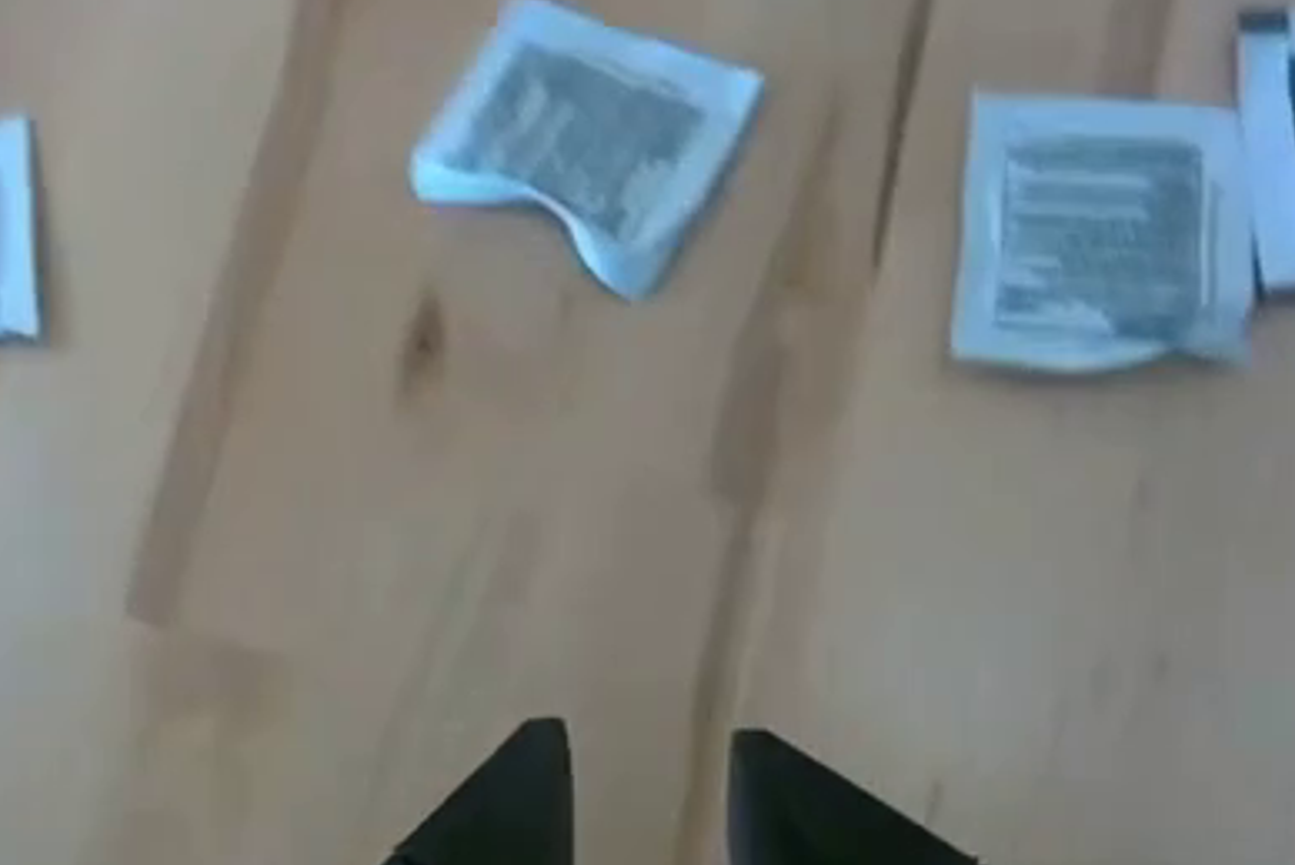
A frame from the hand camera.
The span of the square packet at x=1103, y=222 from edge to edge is 0.050 metres.
